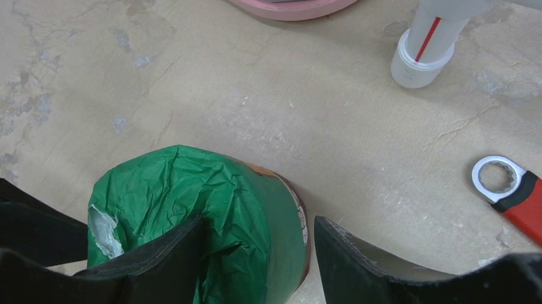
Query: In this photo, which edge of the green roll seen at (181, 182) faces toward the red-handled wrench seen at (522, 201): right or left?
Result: right
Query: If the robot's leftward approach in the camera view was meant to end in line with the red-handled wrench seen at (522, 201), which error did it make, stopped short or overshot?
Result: overshot
